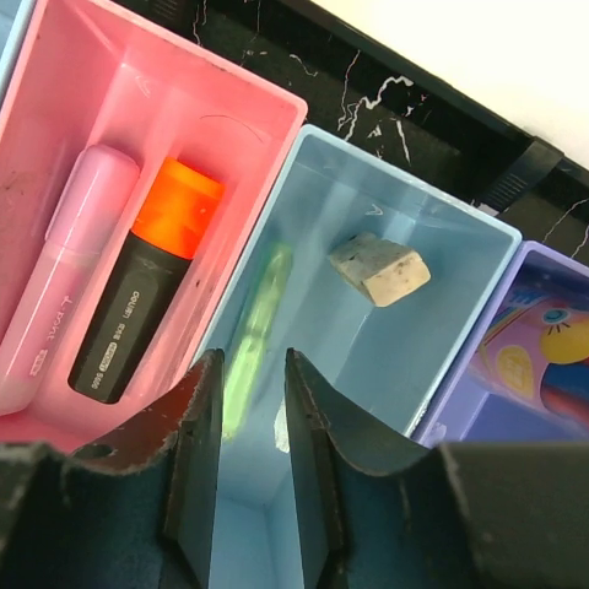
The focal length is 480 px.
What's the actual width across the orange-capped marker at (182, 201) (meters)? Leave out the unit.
0.026

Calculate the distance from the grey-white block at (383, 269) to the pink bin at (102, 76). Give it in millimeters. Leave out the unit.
123

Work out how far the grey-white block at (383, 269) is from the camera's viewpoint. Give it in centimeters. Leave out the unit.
15.6

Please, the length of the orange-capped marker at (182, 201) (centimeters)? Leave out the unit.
10.3

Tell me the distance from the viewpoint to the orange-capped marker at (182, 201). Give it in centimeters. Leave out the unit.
18.3

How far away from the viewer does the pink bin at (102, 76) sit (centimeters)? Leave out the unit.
17.5

